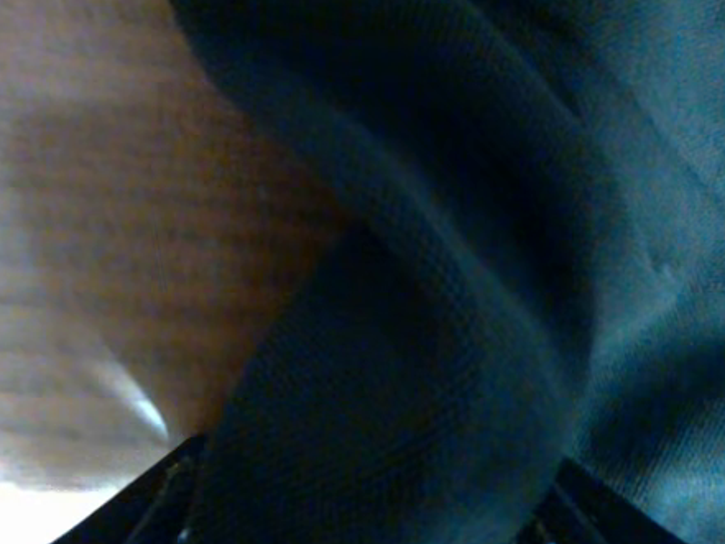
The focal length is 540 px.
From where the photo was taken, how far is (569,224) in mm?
83

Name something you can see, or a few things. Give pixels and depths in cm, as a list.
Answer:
- black fabric (494, 273): 7.9 cm

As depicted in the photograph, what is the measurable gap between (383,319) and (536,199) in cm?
3.0

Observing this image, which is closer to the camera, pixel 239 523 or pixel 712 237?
pixel 239 523

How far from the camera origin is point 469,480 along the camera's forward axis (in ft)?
0.24

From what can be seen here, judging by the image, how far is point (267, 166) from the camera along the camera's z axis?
0.08 meters

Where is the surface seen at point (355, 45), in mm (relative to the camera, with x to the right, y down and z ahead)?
(-1, -31, 72)

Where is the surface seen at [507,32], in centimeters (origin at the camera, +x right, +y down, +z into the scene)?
(2.1, -3.5, 7.7)

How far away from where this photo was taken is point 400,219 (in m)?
0.07

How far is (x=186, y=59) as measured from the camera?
0.246 feet

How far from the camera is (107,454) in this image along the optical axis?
92mm

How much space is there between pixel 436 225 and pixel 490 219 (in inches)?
0.44

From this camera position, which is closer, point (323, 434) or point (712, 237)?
point (323, 434)

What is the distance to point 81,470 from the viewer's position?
0.301 ft

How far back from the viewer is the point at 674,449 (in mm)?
106

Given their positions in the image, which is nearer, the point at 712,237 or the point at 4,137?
the point at 4,137

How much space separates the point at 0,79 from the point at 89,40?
0.01 meters

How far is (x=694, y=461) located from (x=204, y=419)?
0.318 ft
